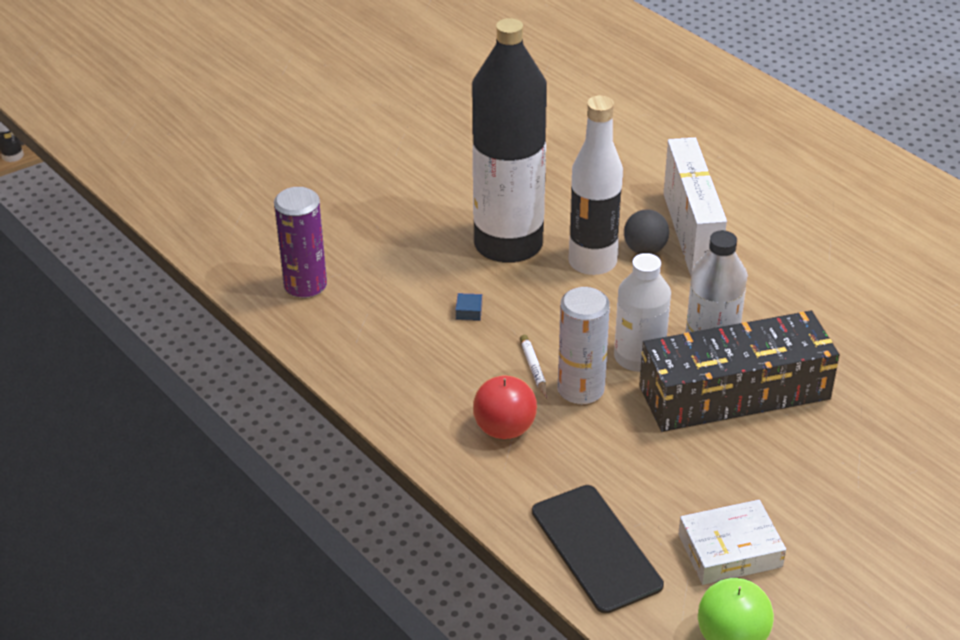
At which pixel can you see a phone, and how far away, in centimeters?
(597, 549), 160.1 centimeters

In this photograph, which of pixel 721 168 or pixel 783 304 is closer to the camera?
pixel 783 304

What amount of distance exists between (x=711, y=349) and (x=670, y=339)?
0.152ft

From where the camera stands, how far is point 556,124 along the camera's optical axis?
2180 millimetres

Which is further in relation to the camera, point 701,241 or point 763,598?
point 701,241

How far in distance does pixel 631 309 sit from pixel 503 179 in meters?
0.241

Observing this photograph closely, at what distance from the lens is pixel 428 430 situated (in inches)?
68.51

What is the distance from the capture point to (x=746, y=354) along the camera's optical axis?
1.724 meters

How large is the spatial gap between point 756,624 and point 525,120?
0.653m

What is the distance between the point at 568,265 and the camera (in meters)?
1.952

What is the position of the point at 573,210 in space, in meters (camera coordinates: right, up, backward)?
(0.112, 0.131, -1.894)

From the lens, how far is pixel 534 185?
1891 millimetres

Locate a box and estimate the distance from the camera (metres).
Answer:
(731, 542), 1.580 metres

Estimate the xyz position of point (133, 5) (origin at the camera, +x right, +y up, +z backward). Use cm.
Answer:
(-53.2, 48.3, -242.9)

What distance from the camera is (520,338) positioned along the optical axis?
1840mm

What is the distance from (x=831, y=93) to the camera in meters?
3.722

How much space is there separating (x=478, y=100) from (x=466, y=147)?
323 millimetres

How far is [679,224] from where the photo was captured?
1.975 m

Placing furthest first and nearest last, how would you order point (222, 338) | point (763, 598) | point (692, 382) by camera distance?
point (222, 338) > point (692, 382) > point (763, 598)
